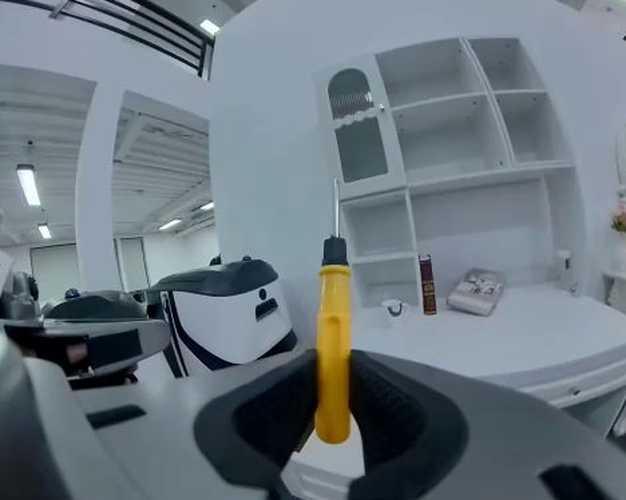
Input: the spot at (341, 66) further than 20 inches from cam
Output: Yes
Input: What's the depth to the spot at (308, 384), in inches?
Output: About 3.8 inches
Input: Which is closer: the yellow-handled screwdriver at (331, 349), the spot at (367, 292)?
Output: The yellow-handled screwdriver at (331, 349)
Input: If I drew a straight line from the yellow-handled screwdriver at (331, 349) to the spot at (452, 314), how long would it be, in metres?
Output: About 0.779 metres
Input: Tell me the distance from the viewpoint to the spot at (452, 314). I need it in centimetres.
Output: About 64.7 centimetres
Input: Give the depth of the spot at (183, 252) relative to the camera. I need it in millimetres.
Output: About 6181 millimetres
